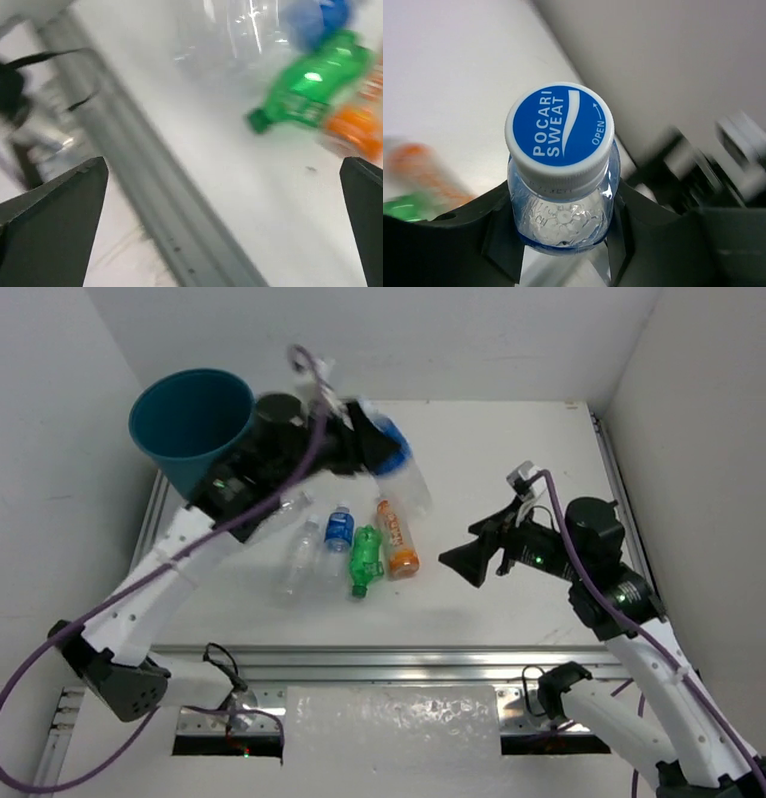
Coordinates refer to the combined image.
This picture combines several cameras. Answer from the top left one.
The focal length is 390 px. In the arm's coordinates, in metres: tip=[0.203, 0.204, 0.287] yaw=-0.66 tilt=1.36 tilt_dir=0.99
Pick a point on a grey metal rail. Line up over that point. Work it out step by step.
Grey metal rail: pixel (163, 203)
Spot straight below the gripper: (332, 262)
Error right in the image ≈ -0.199 m
Error up in the image ≈ 0.080 m
Image right, in the arm's axes = (cos(yaw), sin(yaw)) = (cos(-0.66), sin(-0.66)) = (0.790, -0.613)
Image up, in the arm's axes = (-sin(yaw), cos(yaw)) = (0.613, 0.790)
Move = error right · image right + error up · image up = -0.199 · (0.790, -0.613) + 0.080 · (0.613, 0.790) = (-0.108, 0.185) m
Goal = tip + move = (0.203, 0.204) + (-0.108, 0.185) = (0.095, 0.389) m
Length of the move = √((-0.108)² + 0.185²) = 0.214 m
Lined up to begin with (within 0.02 m)? 0.214 ≥ 0.02, so no
